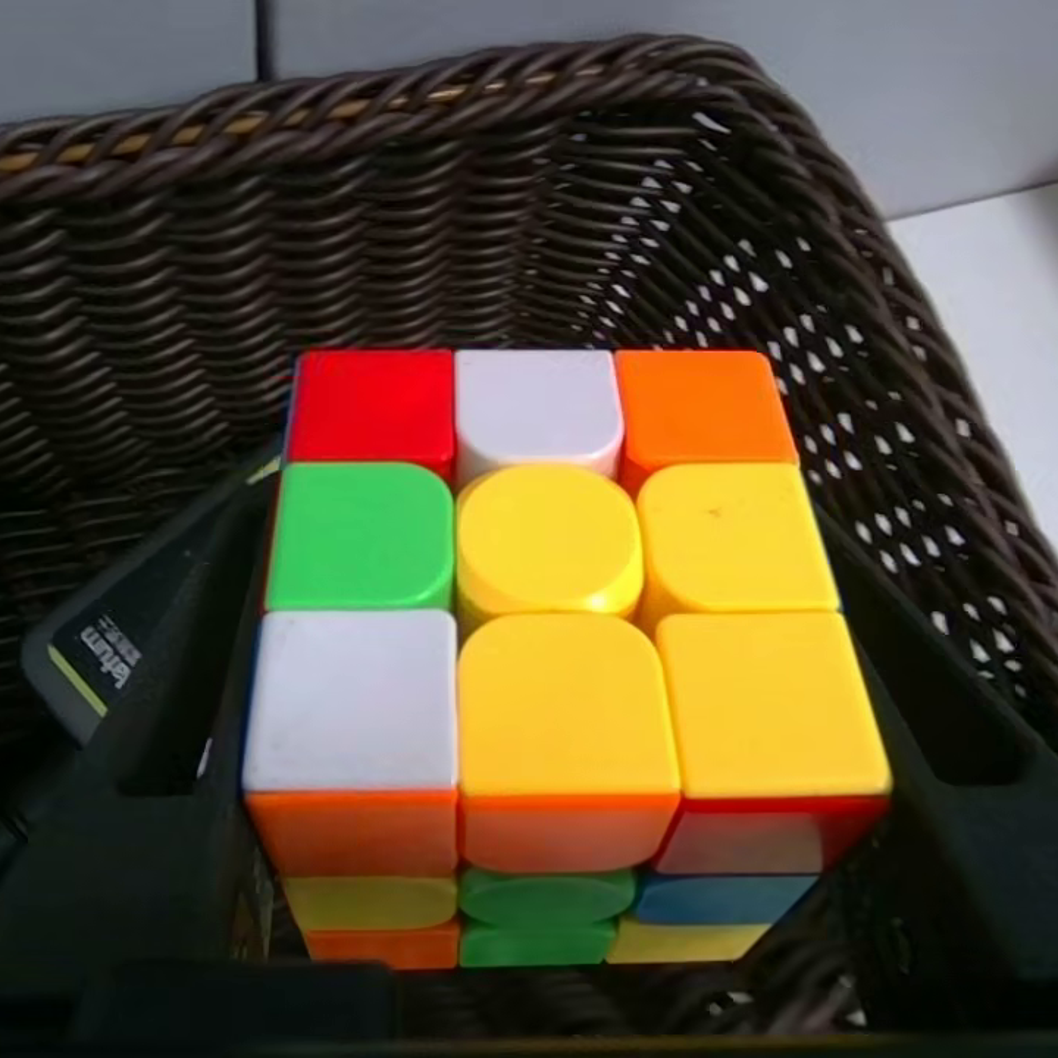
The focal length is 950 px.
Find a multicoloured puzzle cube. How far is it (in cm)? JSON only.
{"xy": [565, 766], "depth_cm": 8.4}
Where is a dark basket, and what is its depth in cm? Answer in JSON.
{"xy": [551, 196], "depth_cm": 22.4}
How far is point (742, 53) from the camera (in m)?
0.210
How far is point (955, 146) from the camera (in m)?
0.312
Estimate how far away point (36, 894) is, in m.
0.073
